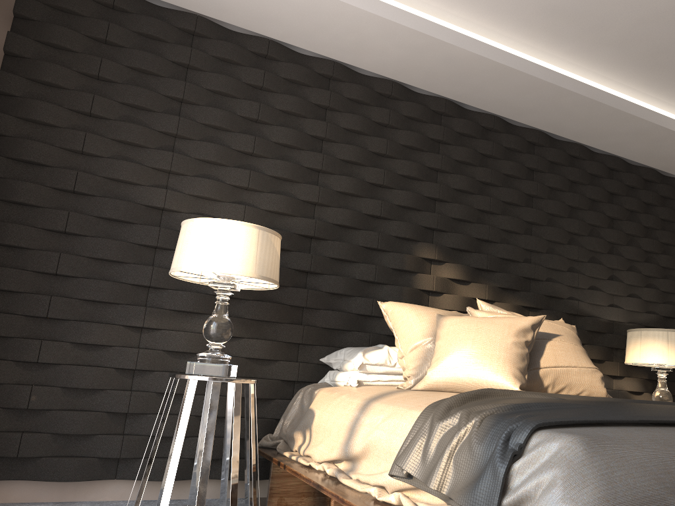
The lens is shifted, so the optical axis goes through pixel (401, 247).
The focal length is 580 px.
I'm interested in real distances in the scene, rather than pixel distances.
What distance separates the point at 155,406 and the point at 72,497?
506 millimetres

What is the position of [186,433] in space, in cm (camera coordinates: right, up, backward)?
(-104, -90, -281)

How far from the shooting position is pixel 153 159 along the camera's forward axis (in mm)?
2938

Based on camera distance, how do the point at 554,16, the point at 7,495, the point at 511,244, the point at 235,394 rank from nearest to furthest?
the point at 235,394, the point at 7,495, the point at 554,16, the point at 511,244

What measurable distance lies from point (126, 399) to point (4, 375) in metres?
0.50

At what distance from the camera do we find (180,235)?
2.45 meters

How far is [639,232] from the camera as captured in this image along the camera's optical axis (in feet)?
14.9

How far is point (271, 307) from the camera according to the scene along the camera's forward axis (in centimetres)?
308

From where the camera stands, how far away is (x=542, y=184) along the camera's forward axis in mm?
4149

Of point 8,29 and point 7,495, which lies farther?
point 8,29

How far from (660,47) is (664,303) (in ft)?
6.84

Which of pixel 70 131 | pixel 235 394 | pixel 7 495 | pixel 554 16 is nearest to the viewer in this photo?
pixel 235 394

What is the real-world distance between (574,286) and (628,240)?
720mm

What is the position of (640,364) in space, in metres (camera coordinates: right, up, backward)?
(1.66, -0.81, -4.02)

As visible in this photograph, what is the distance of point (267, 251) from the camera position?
8.07 feet

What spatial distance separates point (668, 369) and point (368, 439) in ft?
8.31

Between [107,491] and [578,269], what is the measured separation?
3.22m

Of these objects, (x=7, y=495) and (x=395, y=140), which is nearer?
(x=7, y=495)

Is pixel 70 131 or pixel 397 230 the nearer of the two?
pixel 70 131

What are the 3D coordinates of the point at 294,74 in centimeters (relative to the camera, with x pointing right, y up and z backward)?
(-62, 100, -336)

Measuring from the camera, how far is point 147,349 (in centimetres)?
278

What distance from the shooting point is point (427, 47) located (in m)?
3.30

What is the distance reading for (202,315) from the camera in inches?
116
